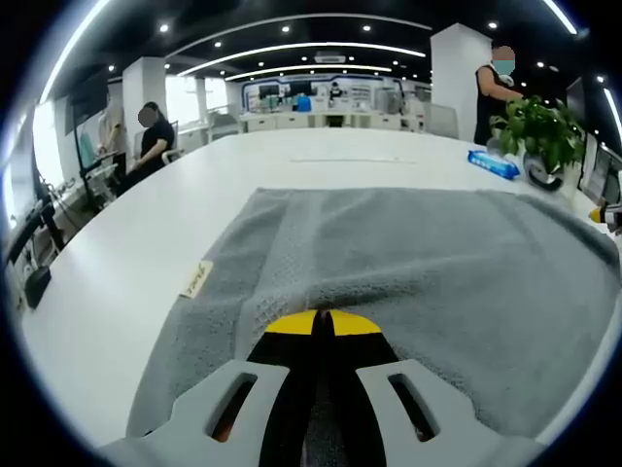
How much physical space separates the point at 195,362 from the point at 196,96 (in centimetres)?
619.6

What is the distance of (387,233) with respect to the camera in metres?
0.189

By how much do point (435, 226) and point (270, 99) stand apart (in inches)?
215.67

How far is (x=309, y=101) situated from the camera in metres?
2.589

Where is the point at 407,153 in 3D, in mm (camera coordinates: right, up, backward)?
(242, 198, -504)

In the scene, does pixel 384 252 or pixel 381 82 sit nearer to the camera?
pixel 384 252

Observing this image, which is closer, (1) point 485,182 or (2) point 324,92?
(1) point 485,182

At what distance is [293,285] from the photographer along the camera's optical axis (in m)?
0.144

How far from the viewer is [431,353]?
0.304 ft

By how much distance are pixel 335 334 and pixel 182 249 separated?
0.187 metres

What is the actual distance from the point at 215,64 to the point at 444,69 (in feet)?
17.736

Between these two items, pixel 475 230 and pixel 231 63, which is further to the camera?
pixel 231 63

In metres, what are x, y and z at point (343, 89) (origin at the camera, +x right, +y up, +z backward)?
(0.679, 3.779, -4.843)

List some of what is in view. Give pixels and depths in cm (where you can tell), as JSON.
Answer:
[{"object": "white desk", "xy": [146, 234], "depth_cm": 21.1}, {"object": "gray towel", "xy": [408, 281], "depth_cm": 13.3}, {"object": "small tan label", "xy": [196, 278], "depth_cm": 15.3}, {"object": "potted plant", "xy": [536, 136]}, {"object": "blue packet", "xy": [495, 161]}]

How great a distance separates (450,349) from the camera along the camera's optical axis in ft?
0.303

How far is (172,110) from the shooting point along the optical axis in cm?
331.2

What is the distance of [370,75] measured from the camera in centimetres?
495.9

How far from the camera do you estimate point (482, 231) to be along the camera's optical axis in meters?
0.189
